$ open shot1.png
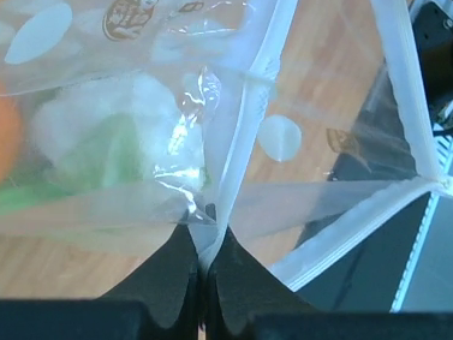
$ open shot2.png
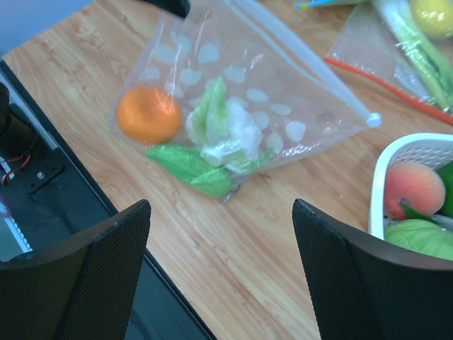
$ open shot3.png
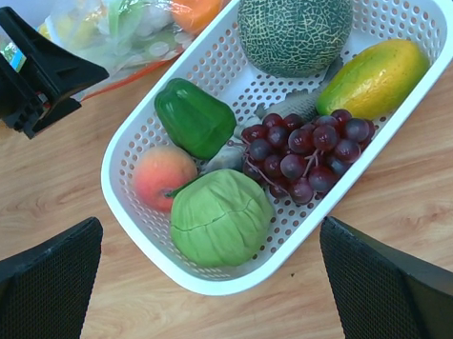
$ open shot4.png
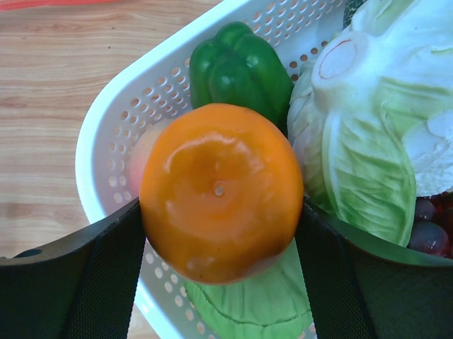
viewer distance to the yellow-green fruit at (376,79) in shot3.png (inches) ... 13.6
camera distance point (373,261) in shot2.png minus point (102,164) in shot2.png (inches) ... -15.5
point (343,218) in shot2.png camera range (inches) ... 15.5
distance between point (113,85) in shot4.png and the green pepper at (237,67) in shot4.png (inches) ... 3.0
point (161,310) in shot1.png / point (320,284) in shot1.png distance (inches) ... 15.5
